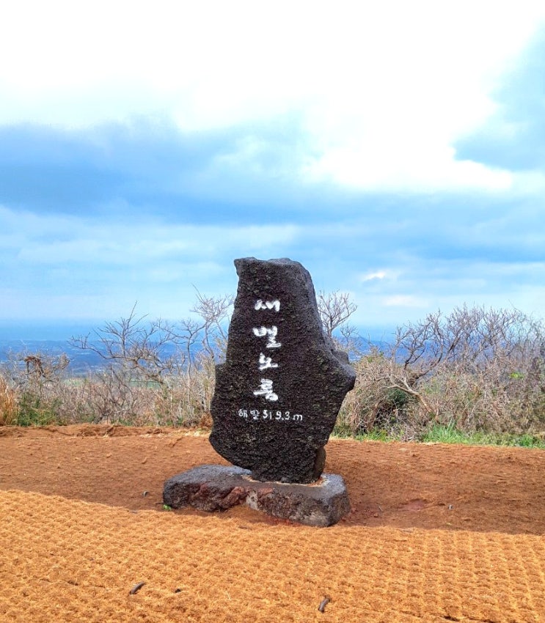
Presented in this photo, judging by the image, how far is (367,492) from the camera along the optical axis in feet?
19.7

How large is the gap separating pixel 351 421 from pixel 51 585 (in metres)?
6.70

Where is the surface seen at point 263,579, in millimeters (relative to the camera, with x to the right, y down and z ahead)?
(-46, 1415, 3488)

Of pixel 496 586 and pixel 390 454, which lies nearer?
pixel 496 586

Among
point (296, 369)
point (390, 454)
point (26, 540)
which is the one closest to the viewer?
point (26, 540)

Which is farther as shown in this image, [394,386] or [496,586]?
[394,386]

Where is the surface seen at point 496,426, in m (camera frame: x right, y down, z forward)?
(3.17, 1.63, 9.34)

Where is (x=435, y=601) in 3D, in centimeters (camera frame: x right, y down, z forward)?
(80, 142, 324)

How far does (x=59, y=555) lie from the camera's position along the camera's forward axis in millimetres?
3816

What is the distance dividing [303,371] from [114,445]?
3453mm

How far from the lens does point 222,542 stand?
4.00 m

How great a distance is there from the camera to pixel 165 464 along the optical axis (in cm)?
685

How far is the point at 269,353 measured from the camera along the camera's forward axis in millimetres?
5336

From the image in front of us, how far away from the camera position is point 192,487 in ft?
17.9

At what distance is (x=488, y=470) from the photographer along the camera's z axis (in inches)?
257

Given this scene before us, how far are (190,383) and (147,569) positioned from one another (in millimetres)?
6820

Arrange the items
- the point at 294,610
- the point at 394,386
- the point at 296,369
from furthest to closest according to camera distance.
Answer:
the point at 394,386 → the point at 296,369 → the point at 294,610

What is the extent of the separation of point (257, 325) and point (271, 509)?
1.45m

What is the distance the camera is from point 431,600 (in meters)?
3.24

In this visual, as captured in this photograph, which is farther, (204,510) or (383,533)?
(204,510)

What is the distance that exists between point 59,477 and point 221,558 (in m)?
3.35

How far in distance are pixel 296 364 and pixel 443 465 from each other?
2.37 m

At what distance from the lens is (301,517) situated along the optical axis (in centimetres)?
510
